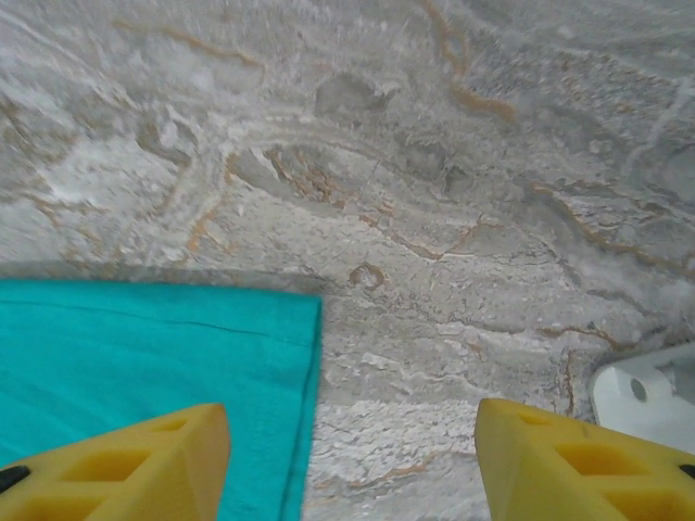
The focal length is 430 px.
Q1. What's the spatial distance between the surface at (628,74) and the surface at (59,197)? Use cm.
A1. Approx. 25.5 cm.

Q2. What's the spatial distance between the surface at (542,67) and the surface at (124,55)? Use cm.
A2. Approx. 18.2 cm.

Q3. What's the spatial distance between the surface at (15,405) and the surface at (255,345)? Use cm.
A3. Approx. 10.2 cm.

